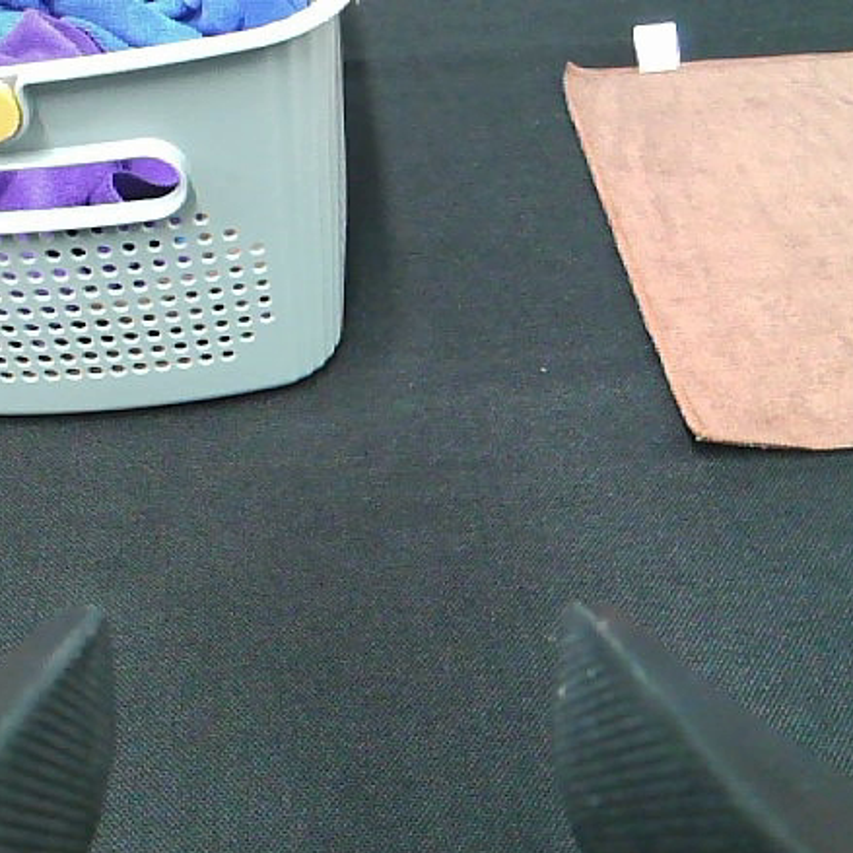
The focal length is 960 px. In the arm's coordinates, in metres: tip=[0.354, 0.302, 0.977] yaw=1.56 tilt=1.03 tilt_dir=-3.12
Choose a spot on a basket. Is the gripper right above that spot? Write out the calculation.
Basket: at (103, 292)
Going straight down, the gripper lands: below the picture
Error right in the picture ≈ -0.099 m
Error up in the picture ≈ 0.240 m
Picture right, in the arm's axes = (cos(yaw), sin(yaw)) = (cos(1.56), sin(1.56)) = (0.011, 1.000)
Picture up, in the arm's axes = (-sin(yaw), cos(yaw)) = (-1.000, 0.011)
Move = error right * picture right + error up * picture up = -0.099 * (0.011, 1.000) + 0.240 * (-1.000, 0.011) = (-0.241, -0.096) m
New position = tip + move = (0.354, 0.302) + (-0.241, -0.096) = (0.113, 0.206) m
Length of the move = sqrt((-0.241)^2 + (-0.096)^2) = 0.259 m
Lined up (within 0.02 m)? 0.259 >= 0.02, so no
